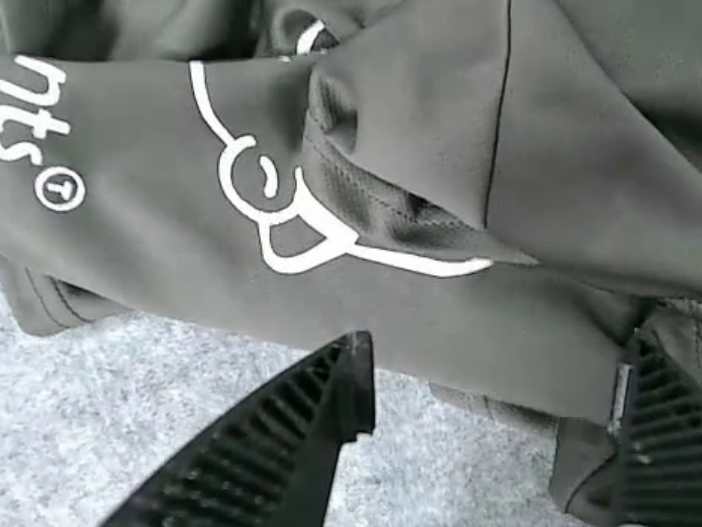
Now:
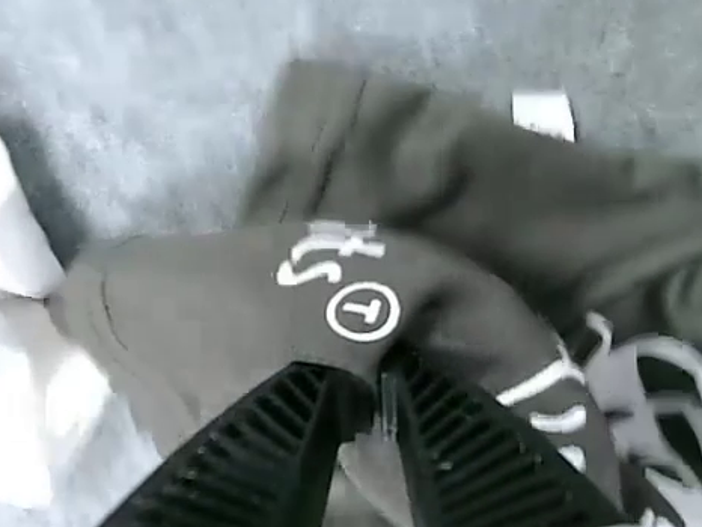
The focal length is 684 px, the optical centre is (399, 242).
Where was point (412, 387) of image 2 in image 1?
on the gripper
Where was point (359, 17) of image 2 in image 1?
out of view
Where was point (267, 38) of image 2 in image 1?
out of view
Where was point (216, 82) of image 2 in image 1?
out of view
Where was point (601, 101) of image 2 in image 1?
out of view
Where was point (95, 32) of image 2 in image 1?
out of view
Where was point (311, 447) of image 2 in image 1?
on the gripper
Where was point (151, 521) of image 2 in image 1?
on the gripper
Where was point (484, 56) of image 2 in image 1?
out of view
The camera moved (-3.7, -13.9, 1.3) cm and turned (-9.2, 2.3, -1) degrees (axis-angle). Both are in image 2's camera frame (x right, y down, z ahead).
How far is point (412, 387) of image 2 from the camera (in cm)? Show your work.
Same point in image 1: it moves with the camera, so can't triangulate
Depth ≈ 11.7 cm
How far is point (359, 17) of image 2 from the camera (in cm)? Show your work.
Same point in image 1: out of view, so can't triangulate
Depth ≈ 17.4 cm
